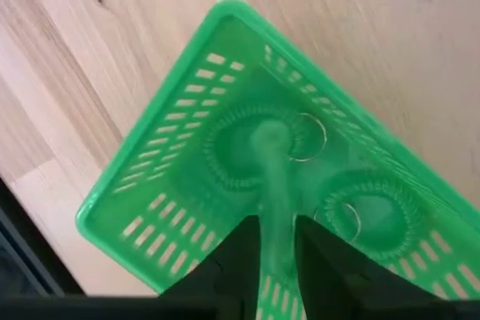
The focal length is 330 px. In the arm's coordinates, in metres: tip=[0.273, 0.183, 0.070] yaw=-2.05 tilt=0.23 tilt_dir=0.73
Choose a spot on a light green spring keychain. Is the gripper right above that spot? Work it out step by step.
Light green spring keychain: pixel (330, 213)
Where the gripper would land: (293, 185)
Gap right in the picture ≈ 0.019 m
Gap up in the picture ≈ -0.015 m
Picture right, in the arm's axes = (cos(yaw), sin(yaw)) = (cos(-2.05), sin(-2.05)) = (-0.461, -0.887)
Picture up, in the arm's axes = (-sin(yaw), cos(yaw)) = (0.887, -0.461)
Move = gap right · picture right + gap up · picture up = 0.019 · (-0.461, -0.887) + (-0.015) · (0.887, -0.461) = (-0.022, -0.010) m
New position = tip + move = (0.273, 0.183) + (-0.022, -0.010) = (0.251, 0.173) m
Distance to move = √((-0.022)² + (-0.010)²) = 0.024 m
Lined up (within 0.02 m)? 0.024 ≥ 0.02, so no
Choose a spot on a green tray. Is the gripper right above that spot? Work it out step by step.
Green tray: pixel (159, 191)
Where the gripper would land: (293, 185)
Gap right in the picture ≈ -0.067 m
Gap up in the picture ≈ -0.004 m
Picture right, in the arm's axes = (cos(yaw), sin(yaw)) = (cos(-2.05), sin(-2.05)) = (-0.461, -0.887)
Picture up, in the arm's axes = (-sin(yaw), cos(yaw)) = (0.887, -0.461)
Move = gap right · picture right + gap up · picture up = -0.067 · (-0.461, -0.887) + (-0.004) · (0.887, -0.461) = (0.027, 0.061) m
New position = tip + move = (0.273, 0.183) + (0.027, 0.061) = (0.300, 0.244) m
Distance to move = √(0.027² + 0.061²) = 0.067 m
Lined up (within 0.02 m)? 0.067 ≥ 0.02, so no
